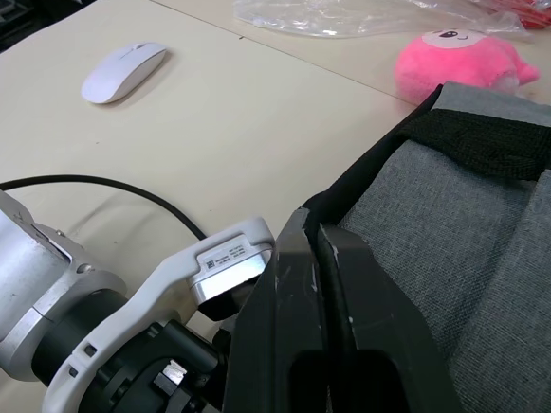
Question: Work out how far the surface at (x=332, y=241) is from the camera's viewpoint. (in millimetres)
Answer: 80

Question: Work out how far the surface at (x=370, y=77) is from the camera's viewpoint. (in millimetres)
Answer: 358

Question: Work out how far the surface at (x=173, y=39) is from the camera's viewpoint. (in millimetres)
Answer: 477

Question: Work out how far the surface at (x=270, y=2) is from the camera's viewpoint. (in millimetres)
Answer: 453

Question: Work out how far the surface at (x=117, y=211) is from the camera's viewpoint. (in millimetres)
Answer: 304

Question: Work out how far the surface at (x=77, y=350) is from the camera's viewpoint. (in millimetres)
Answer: 138

